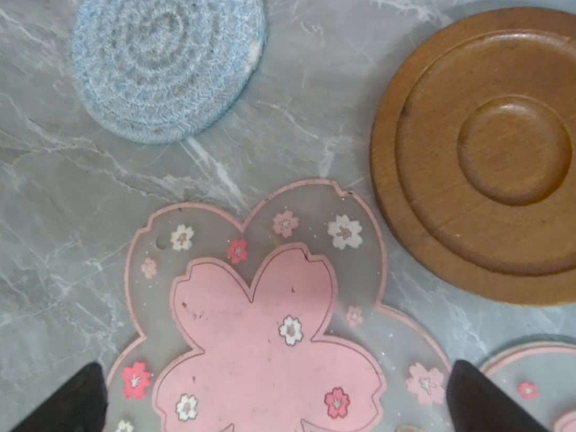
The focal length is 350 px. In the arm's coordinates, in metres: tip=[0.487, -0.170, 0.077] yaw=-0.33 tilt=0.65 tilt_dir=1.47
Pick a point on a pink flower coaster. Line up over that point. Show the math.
Pink flower coaster: pixel (270, 361)
Spot straight below the gripper: (296, 333)
Offset right in the image ≈ -0.011 m
Offset up in the image ≈ -0.011 m
Image right, in the arm's axes = (cos(yaw), sin(yaw)) = (cos(-0.33), sin(-0.33)) = (0.946, -0.324)
Image up, in the arm's axes = (-sin(yaw), cos(yaw)) = (0.324, 0.946)
Move = offset right · image right + offset up · image up = -0.011 · (0.946, -0.324) + (-0.011) · (0.324, 0.946) = (-0.014, -0.007) m
New position = tip + move = (0.487, -0.170) + (-0.014, -0.007) = (0.473, -0.177) m
Distance to move = √((-0.014)² + (-0.007)²) = 0.016 m
Lined up before the move (within 0.02 m)? 0.016 < 0.02, so yes
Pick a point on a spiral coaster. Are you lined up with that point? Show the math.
Spiral coaster: pixel (169, 32)
Spot straight below the gripper: (296, 333)
Offset right in the image ≈ -0.062 m
Offset up in the image ≈ 0.134 m
Image right, in the arm's axes = (cos(yaw), sin(yaw)) = (cos(-0.33), sin(-0.33)) = (0.946, -0.324)
Image up, in the arm's axes = (-sin(yaw), cos(yaw)) = (0.324, 0.946)
Move = offset right · image right + offset up · image up = -0.062 · (0.946, -0.324) + 0.134 · (0.324, 0.946) = (-0.015, 0.147) m
New position = tip + move = (0.487, -0.170) + (-0.015, 0.147) = (0.472, -0.023) m
Distance to move = √((-0.015)² + 0.147²) = 0.148 m
Lined up (within 0.02 m)? 0.148 ≥ 0.02, so no
